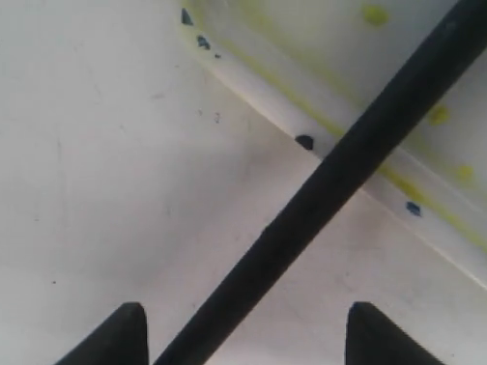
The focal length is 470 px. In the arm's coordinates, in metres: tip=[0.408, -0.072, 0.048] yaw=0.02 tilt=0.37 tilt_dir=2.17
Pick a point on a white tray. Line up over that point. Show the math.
White tray: at (309, 63)
Spot straight below the gripper: (264, 309)
Error right in the image ≈ 0.012 m
Error up in the image ≈ 0.074 m
Image right, in the arm's axes = (cos(yaw), sin(yaw)) = (cos(0.02), sin(0.02)) = (1.000, 0.020)
Image up, in the arm's axes = (-sin(yaw), cos(yaw)) = (-0.020, 1.000)
Move = error right × image right + error up × image up = 0.012 × (1.000, 0.020) + 0.074 × (-0.020, 1.000) = (0.011, 0.074) m
Goal = tip + move = (0.408, -0.072) + (0.011, 0.074) = (0.419, 0.002) m
Length of the move = √(0.011² + 0.074²) = 0.075 m
Lined up to begin with (within 0.02 m)? 0.075 ≥ 0.02, so no
